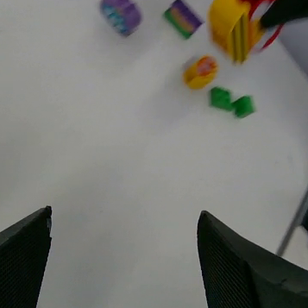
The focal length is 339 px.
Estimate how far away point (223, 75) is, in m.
0.647
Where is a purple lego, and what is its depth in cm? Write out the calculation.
Location: (120, 11)
Edge pixels: (108, 23), (134, 1)
Apparent size = sqrt((134 - 108)**2 + (23 - 1)**2) = 34 px
Physical size ~ 5.2 cm
Depth = focal length * physical size / apparent size = 339 * 5.2 / 34 = 51.8 cm
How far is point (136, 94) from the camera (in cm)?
53.5
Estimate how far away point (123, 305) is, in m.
0.437
